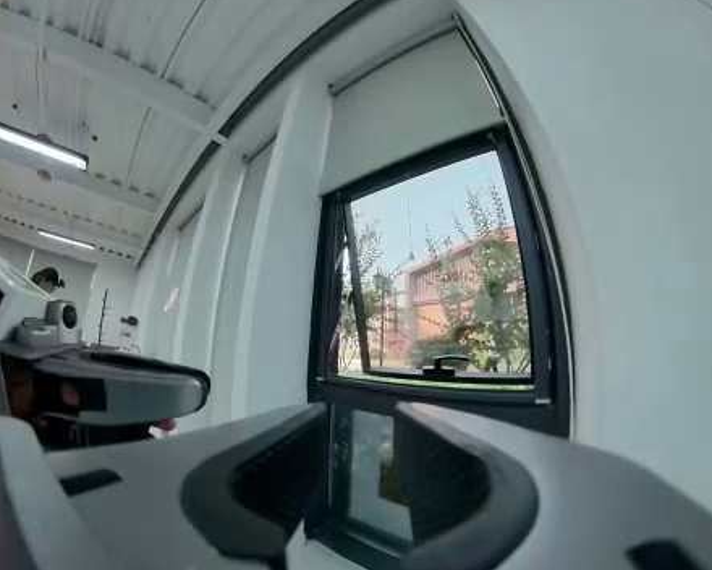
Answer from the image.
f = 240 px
If I drew a straight line from the spot at pixel x=317, y=276 to the blind located at x=410, y=109, how long would it be, in cm? Digits only. -> 71.6
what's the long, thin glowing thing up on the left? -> it's a ceiling light.
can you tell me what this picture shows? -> a wide-angle view past two grey and black gripper fingers in a white room, facing a dark-framed window that's tilted open, with trees and a reddish building outside.
